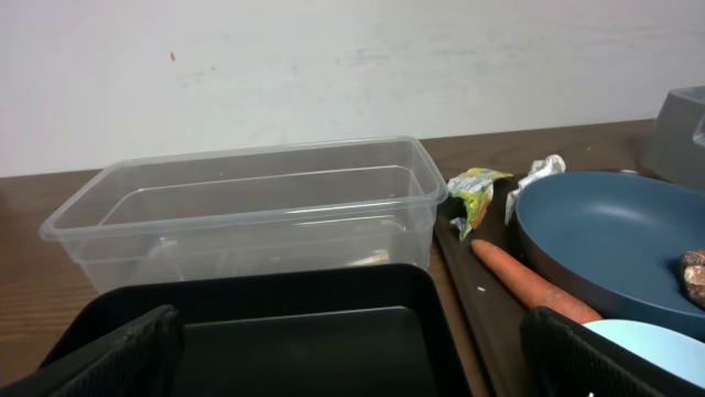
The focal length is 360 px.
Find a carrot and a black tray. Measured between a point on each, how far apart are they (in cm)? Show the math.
Carrot: at (537, 292), depth ≈ 28.4 cm
Black tray: at (326, 332), depth ≈ 28.7 cm
Gap in the image plane ≈ 17.1 cm
Depth gap = 28.7 − 28.4 = 0.3 cm
Straight-line distance = √(gap in the image plane² + depth gap²) = √(17.1² + 0.3²) = 17.1 cm
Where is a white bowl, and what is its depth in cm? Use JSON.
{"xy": [669, 349], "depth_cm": 21.3}
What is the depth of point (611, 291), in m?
0.24
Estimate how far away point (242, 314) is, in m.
0.30
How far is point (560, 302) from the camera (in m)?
0.27
